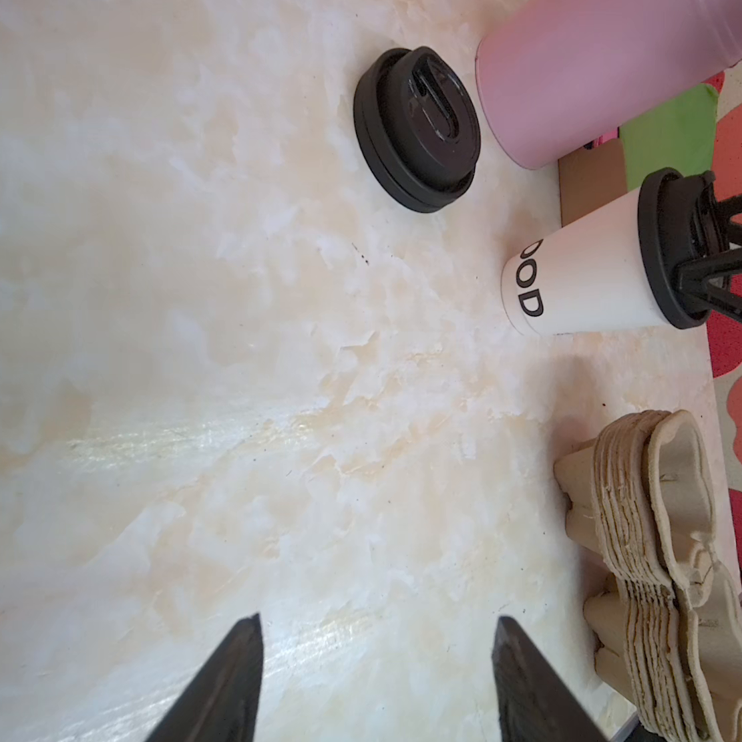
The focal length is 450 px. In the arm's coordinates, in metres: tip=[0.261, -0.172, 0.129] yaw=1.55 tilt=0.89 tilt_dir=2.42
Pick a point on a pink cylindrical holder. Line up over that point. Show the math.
Pink cylindrical holder: at (598, 64)
Going straight down, the gripper lands at: (200, 550)
Error right in the image ≈ 0.203 m
Error up in the image ≈ 0.268 m
Image right, in the arm's axes = (cos(yaw), sin(yaw)) = (cos(1.55), sin(1.55)) = (0.021, 1.000)
Image up, in the arm's axes = (-sin(yaw), cos(yaw)) = (-1.000, 0.021)
Move = error right × image right + error up × image up = 0.203 × (0.021, 1.000) + 0.268 × (-1.000, 0.021) = (-0.264, 0.209) m
Goal = tip + move = (0.261, -0.172) + (-0.264, 0.209) = (-0.003, 0.037) m
Distance to move = √((-0.264)² + 0.209²) = 0.337 m
Lined up before the move (within 0.02 m)? 0.337 ≥ 0.02, so no
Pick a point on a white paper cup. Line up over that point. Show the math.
White paper cup: at (585, 281)
Going straight down, the gripper lands at: (200, 550)
Error right in the image ≈ 0.208 m
Error up in the image ≈ 0.139 m
Image right, in the arm's axes = (cos(yaw), sin(yaw)) = (cos(1.55), sin(1.55)) = (0.021, 1.000)
Image up, in the arm's axes = (-sin(yaw), cos(yaw)) = (-1.000, 0.021)
Move = error right × image right + error up × image up = 0.208 × (0.021, 1.000) + 0.139 × (-1.000, 0.021) = (-0.135, 0.211) m
Goal = tip + move = (0.261, -0.172) + (-0.135, 0.211) = (0.126, 0.039) m
Distance to move = √((-0.135)² + 0.211²) = 0.250 m
Lined up before the move (within 0.02 m)? 0.250 ≥ 0.02, so no
